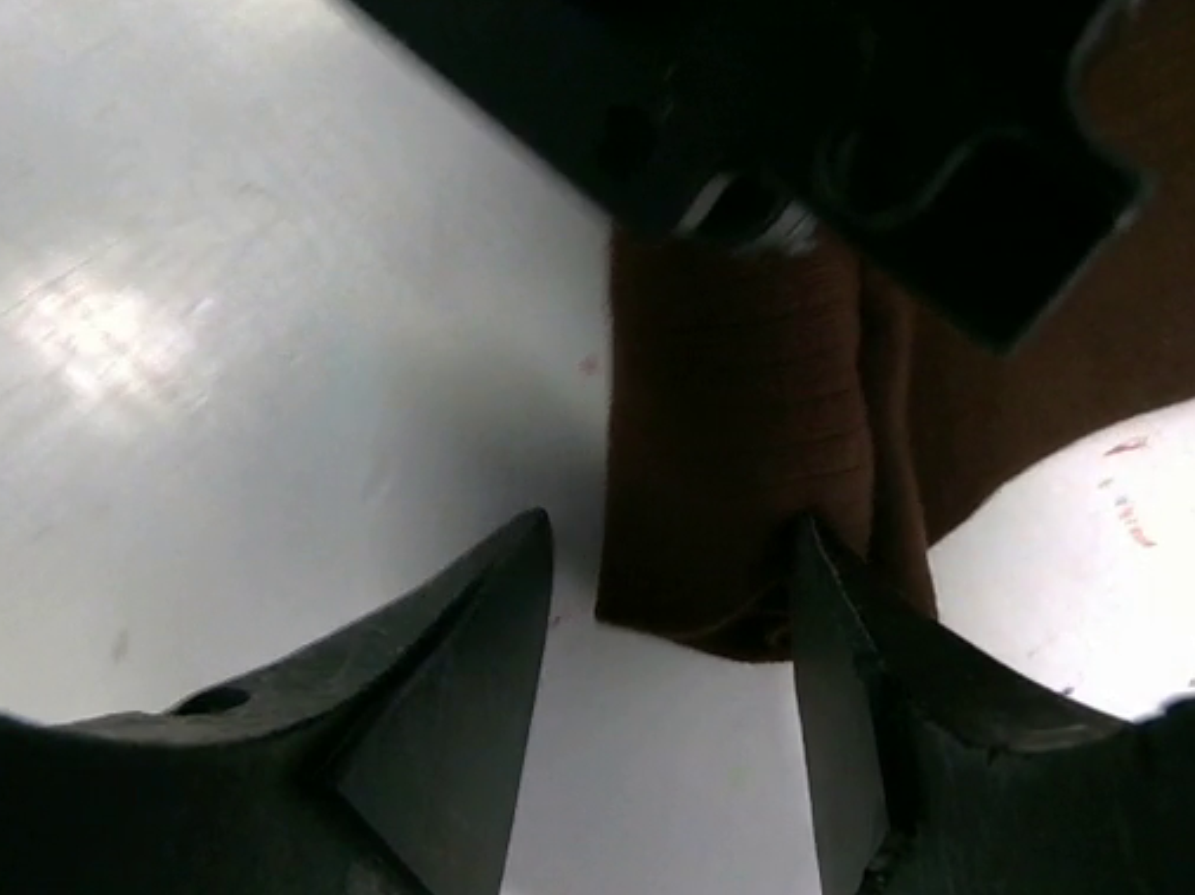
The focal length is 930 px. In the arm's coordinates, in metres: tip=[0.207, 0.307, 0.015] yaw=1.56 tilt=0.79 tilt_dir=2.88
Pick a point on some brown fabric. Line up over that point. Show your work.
Brown fabric: pixel (782, 386)
Going straight down, the gripper lands at: (666, 537)
Offset right in the image: about 0.018 m
Offset up in the image: about 0.025 m
Image right, in the arm's axes = (cos(yaw), sin(yaw)) = (cos(1.56), sin(1.56)) = (0.011, 1.000)
Image up, in the arm's axes = (-sin(yaw), cos(yaw)) = (-1.000, 0.011)
Move = offset right * image right + offset up * image up = 0.018 * (0.011, 1.000) + 0.025 * (-1.000, 0.011) = (-0.025, 0.018) m
Target = tip + move = (0.207, 0.307) + (-0.025, 0.018) = (0.182, 0.325) m
Length of the move = sqrt((-0.025)^2 + 0.018^2) = 0.031 m
Lined up before the move (within 0.02 m)? 0.031 >= 0.02, so no
